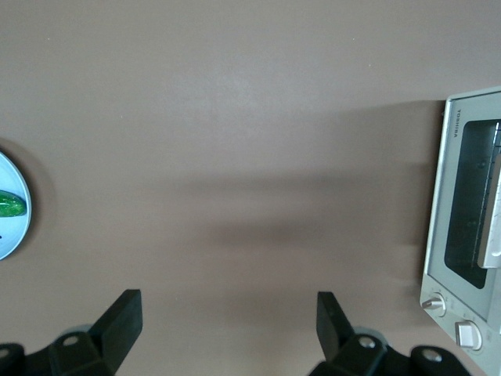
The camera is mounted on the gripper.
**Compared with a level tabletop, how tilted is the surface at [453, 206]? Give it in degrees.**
90°

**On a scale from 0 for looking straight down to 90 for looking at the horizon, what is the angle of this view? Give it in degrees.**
10°

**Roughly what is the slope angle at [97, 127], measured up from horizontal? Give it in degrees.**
0°

